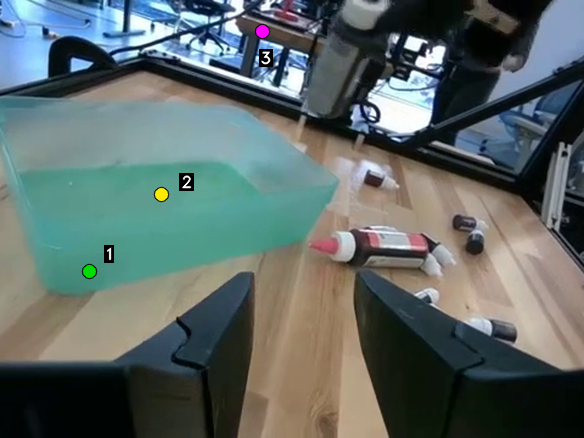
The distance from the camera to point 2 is 390 millimeters.
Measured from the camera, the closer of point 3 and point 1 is point 1.
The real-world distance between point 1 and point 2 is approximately 151 millimeters.
